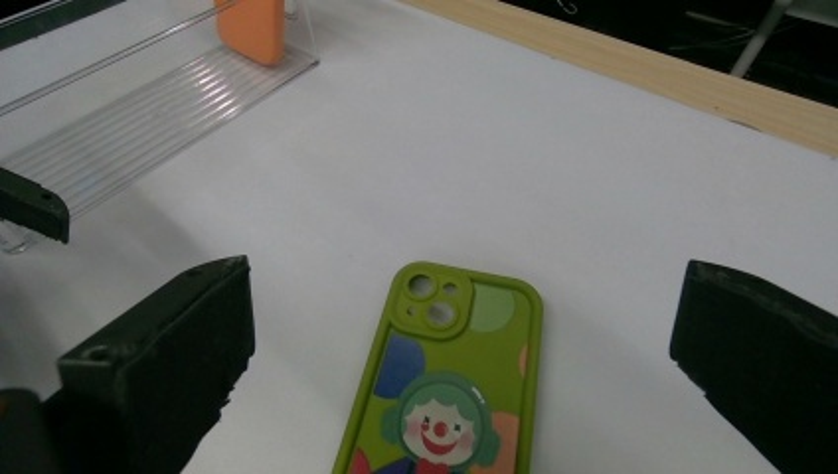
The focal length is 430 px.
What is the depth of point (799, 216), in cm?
24.6
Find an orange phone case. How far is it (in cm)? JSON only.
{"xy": [251, 20], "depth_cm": 33.5}
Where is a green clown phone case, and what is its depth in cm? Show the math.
Pixel: (443, 409)
Endpoints: (366, 366), (534, 383)
Apparent size = √((534 - 366)² + (383 - 366)²) = 169 px
Physical size ≈ 7.3 cm
Distance from the camera = focal length · physical size / apparent size = 430 · 7.3 / 169 = 18.6 cm
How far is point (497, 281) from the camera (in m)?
0.213
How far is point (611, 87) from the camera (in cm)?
32.4
